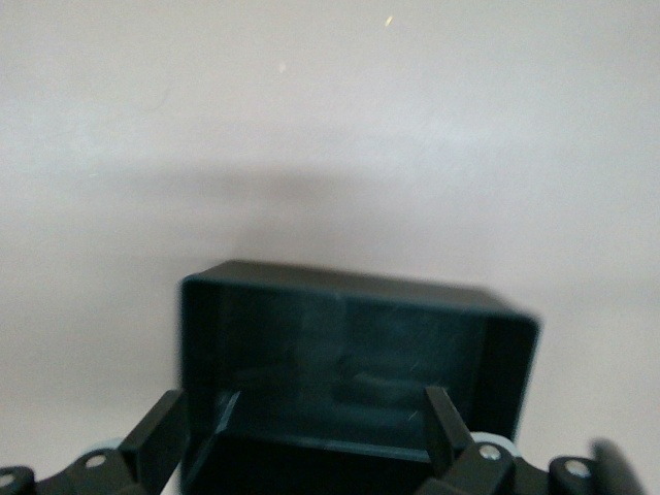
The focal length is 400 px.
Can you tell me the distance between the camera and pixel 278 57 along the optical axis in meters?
0.403

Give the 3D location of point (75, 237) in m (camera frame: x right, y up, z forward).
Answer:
(-0.296, 0.013, 0.456)

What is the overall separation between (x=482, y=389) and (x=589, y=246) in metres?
0.193

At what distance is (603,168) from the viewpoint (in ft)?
1.331

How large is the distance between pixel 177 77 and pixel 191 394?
33.2 centimetres

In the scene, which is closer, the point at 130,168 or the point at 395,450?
the point at 130,168

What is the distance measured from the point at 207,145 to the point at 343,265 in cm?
19.6

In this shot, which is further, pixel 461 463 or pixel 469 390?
pixel 469 390

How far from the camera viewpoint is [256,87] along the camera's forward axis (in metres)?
0.411

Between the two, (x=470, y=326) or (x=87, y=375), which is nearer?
(x=470, y=326)

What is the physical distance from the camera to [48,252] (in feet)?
1.515

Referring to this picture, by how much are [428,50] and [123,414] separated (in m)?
0.553

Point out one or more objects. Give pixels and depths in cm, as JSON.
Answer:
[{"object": "box", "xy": [351, 361], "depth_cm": 46.5}]

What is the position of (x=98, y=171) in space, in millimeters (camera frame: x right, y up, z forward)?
(-260, 86, 439)

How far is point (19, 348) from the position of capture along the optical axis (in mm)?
489

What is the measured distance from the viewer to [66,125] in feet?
1.414

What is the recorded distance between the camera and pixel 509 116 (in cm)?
40.1

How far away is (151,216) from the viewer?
44.6cm
